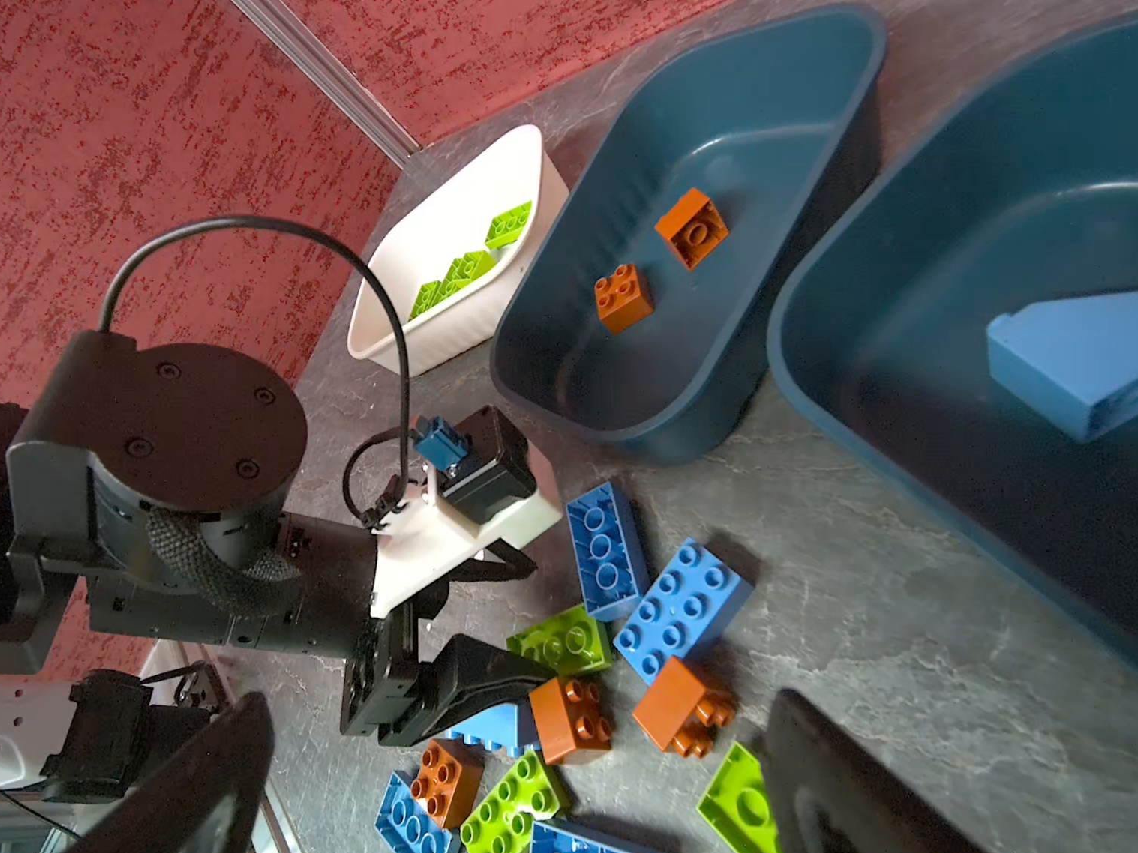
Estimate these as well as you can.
If you measured the blue lego @ (x=695, y=597) with a tape, what would you get along its longest side, in mm?
=> approx. 61 millimeters
how long is the thing, the blue brick @ (x=601, y=513)
Answer in mm.
=> approx. 70 millimeters
Could you work out the distance between the blue lego @ (x=695, y=597) and the orange-brown lego @ (x=695, y=229), in mm?
=> approx. 218 millimeters
nearer the camera? the blue lego @ (x=695, y=597) or the orange-brown lego @ (x=695, y=229)
=> the blue lego
Would a ruler show the blue brick @ (x=601, y=513) as wider than 22 millimeters?
=> yes
I'd like the distance from the camera to the blue brick @ (x=601, y=513). Answer in mm.
=> approx. 291 millimeters
